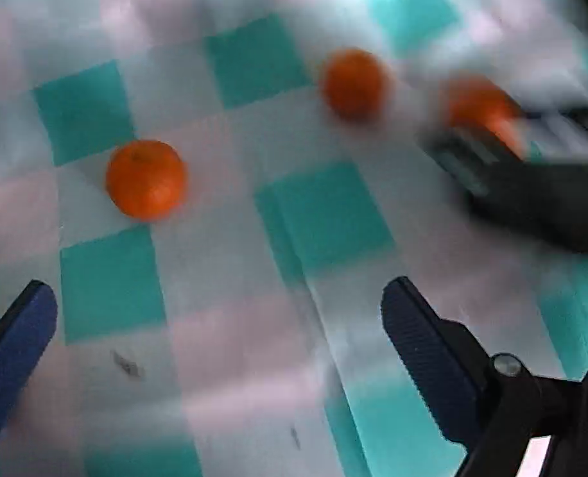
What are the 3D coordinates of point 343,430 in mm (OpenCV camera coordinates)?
(23, 80, 151)

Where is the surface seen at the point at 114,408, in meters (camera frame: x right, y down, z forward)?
(-0.076, 0.080, 0.155)

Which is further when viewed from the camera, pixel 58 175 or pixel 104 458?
pixel 58 175

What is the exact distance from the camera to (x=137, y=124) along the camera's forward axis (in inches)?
8.50

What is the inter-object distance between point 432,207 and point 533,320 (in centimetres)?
7.8

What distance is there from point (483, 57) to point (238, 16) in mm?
155

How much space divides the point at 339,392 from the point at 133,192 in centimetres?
12.9

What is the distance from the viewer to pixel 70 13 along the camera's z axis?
0.17 metres

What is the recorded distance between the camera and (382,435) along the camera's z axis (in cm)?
14.9

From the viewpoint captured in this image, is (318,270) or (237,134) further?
(237,134)

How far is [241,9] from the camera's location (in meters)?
0.21

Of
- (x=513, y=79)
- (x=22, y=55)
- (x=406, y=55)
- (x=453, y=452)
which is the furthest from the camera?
(x=406, y=55)

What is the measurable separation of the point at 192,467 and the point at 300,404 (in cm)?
5.3

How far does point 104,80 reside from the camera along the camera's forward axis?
0.658 feet

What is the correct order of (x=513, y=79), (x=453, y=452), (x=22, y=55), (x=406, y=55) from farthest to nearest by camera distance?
(x=406, y=55) > (x=513, y=79) > (x=22, y=55) > (x=453, y=452)

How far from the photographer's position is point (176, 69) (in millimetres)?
216

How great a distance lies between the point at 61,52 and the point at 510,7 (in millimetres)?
279

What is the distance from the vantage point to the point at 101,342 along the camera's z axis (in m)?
0.17

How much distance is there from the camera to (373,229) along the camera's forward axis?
18.8cm

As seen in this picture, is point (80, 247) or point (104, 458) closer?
point (104, 458)

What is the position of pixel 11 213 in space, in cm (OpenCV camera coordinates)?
(-16.9, -1.0, 19.6)

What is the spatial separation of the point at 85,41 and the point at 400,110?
187 mm

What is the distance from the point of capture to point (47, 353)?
164 millimetres
